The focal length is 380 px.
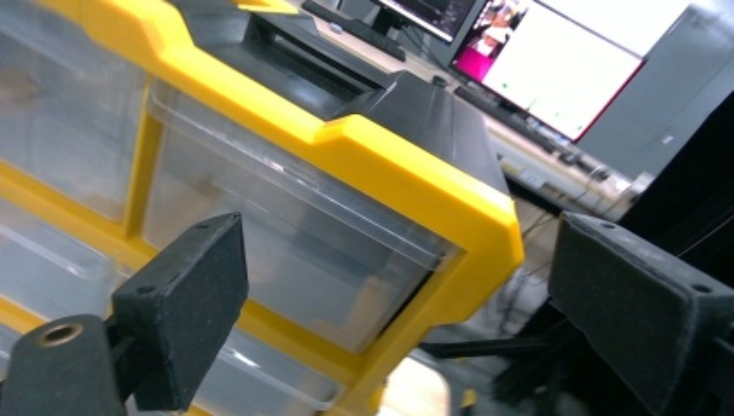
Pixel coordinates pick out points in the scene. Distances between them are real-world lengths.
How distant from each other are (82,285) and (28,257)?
3.0cm

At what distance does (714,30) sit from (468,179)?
9.978ft

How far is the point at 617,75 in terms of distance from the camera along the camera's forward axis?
1381 millimetres

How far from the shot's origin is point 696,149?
2.648 ft

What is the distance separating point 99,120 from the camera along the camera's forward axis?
0.143 meters

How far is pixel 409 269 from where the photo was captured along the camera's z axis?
0.144m

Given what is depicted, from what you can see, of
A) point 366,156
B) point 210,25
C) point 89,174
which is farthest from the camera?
point 89,174

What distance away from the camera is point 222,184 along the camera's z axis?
146 mm

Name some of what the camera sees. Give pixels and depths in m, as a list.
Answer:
- monitor [561,73]: 1.447 m

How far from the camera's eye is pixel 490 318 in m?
1.621

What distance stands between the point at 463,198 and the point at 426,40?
68.94 inches

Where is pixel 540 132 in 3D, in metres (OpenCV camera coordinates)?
(0.716, -0.308, 1.535)

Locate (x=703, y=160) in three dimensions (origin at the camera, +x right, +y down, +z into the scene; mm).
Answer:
(725, -102, 801)

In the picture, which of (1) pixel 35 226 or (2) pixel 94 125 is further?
(1) pixel 35 226

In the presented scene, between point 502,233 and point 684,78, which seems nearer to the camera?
point 502,233

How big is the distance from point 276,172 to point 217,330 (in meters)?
0.056

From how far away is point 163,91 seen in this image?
12.3 cm

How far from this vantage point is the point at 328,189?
12.6 centimetres
